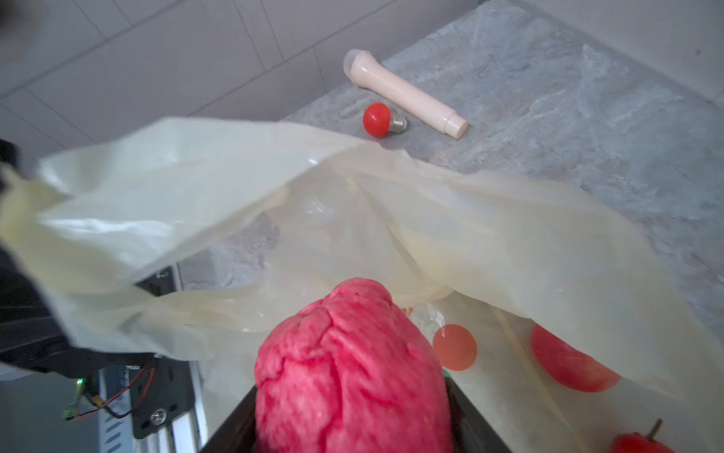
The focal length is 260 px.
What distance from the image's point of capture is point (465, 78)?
450 mm

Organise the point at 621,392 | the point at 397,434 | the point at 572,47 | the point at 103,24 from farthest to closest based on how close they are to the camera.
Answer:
the point at 572,47, the point at 103,24, the point at 621,392, the point at 397,434

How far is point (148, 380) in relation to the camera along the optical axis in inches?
11.54

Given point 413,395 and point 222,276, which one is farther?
point 222,276

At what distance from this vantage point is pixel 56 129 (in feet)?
1.265

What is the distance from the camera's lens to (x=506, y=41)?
1.535 ft

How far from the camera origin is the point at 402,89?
40.4 centimetres

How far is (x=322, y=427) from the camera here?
60mm

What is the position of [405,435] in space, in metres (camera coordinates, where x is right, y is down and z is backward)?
(0.011, 0.048, -0.062)

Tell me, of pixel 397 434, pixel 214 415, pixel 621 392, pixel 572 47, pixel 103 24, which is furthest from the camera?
pixel 572 47

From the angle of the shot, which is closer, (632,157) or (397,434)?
(397,434)

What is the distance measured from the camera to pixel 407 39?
1.787 feet

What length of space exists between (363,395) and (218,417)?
0.318 metres

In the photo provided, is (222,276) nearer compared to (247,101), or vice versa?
(222,276)

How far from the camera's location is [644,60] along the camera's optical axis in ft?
1.280

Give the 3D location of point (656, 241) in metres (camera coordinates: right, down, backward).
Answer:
(0.320, 0.015, -0.295)

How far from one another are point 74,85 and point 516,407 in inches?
26.38

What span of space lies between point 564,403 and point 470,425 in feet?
0.852

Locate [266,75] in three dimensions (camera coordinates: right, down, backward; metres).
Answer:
(-0.174, -0.252, -0.473)

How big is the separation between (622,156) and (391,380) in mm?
443

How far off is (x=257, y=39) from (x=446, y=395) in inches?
20.54

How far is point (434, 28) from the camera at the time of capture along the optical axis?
55.5 centimetres

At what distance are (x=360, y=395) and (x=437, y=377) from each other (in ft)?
0.085
